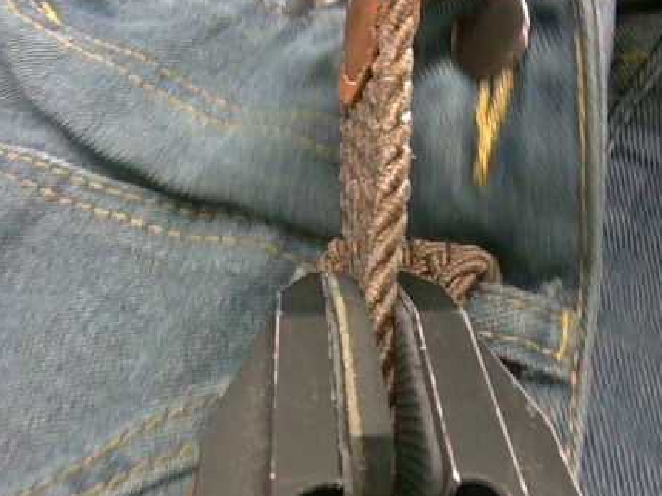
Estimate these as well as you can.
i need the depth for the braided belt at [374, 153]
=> Around 3.4 inches
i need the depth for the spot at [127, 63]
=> Around 6.6 inches
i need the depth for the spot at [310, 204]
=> Around 5.2 inches
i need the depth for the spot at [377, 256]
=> Around 3.2 inches
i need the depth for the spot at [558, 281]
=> Around 4.4 inches
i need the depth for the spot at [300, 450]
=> Around 2.3 inches
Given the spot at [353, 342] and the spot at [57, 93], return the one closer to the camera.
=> The spot at [353, 342]
